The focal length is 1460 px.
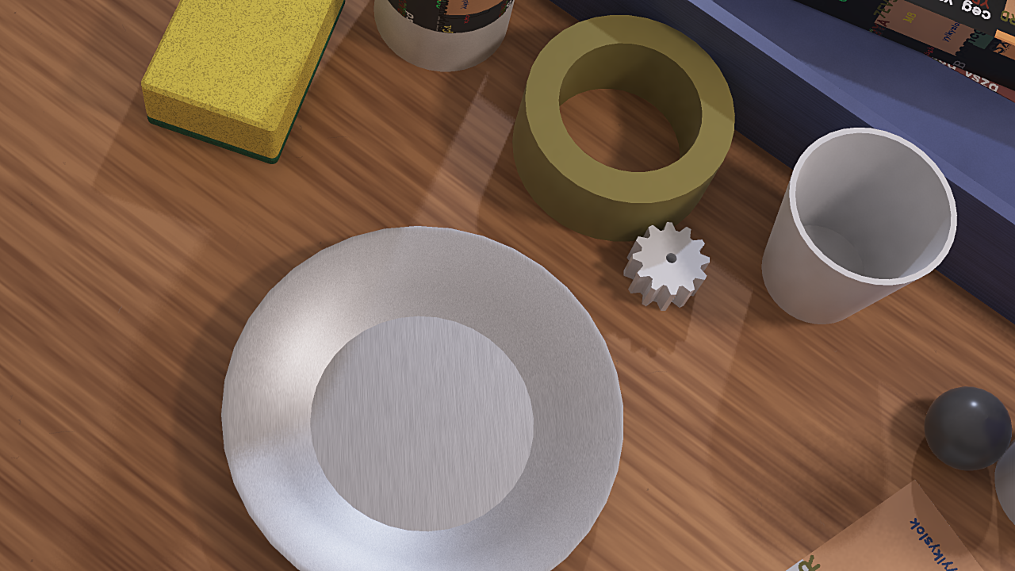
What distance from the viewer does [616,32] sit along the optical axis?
772 mm

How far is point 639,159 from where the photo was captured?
0.800m

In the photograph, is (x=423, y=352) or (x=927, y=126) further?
(x=927, y=126)

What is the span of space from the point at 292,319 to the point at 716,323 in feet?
0.729

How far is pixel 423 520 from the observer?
2.310 ft

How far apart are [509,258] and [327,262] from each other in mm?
92

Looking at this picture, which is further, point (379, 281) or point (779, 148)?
point (779, 148)

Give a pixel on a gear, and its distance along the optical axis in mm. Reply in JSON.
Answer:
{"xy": [666, 266], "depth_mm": 752}

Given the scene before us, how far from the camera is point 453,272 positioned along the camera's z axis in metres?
0.744

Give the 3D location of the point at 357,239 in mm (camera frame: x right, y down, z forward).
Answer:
(-76, -23, 735)

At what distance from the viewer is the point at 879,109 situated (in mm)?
830

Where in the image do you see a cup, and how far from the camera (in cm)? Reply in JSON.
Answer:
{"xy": [856, 224], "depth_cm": 78.2}

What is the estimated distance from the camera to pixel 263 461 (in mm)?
693

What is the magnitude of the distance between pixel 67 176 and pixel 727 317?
35.2 centimetres

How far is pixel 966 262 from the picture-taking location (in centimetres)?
77.7

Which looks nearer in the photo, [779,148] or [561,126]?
[561,126]

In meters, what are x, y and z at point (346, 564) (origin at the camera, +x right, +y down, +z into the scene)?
(-0.075, 0.130, 0.679)

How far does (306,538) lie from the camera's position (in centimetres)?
68.0

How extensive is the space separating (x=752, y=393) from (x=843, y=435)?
0.168 feet
